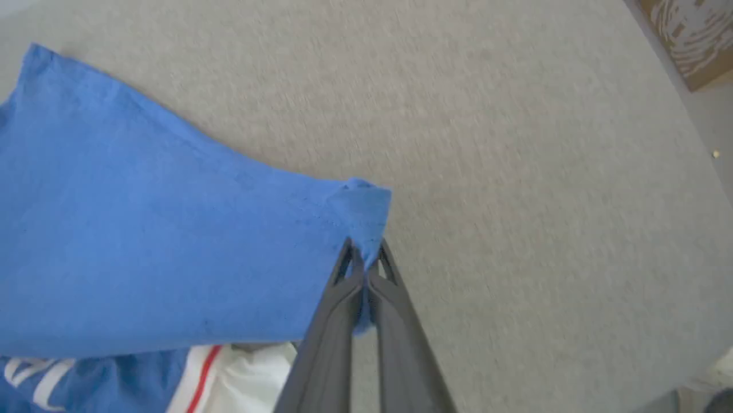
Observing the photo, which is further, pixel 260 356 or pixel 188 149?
pixel 188 149

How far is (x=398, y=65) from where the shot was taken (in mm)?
193

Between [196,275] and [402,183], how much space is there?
0.14m

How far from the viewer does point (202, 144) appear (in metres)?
0.18

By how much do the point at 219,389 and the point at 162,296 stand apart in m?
0.07

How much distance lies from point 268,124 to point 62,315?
0.584 feet

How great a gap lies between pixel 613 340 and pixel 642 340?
0.02m

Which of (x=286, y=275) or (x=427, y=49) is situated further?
(x=427, y=49)

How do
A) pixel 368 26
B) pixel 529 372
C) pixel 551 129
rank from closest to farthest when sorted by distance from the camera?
pixel 529 372, pixel 551 129, pixel 368 26

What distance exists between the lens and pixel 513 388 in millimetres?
156

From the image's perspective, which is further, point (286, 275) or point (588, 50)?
point (588, 50)

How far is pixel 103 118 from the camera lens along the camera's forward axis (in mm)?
195

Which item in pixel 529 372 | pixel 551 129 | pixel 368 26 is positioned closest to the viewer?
pixel 529 372

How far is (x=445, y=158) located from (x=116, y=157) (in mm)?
220

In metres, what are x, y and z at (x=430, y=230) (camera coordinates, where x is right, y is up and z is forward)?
(0.040, -0.016, 0.171)

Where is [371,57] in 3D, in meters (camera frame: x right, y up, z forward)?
(0.005, 0.102, 0.196)

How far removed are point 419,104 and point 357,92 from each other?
42mm

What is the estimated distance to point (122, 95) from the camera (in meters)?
0.20

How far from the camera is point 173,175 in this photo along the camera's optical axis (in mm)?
181

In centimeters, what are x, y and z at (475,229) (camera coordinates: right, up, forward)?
(6.7, -1.5, 17.0)

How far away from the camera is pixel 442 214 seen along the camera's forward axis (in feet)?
0.57

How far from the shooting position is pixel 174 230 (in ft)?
0.57

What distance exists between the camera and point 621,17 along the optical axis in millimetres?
195
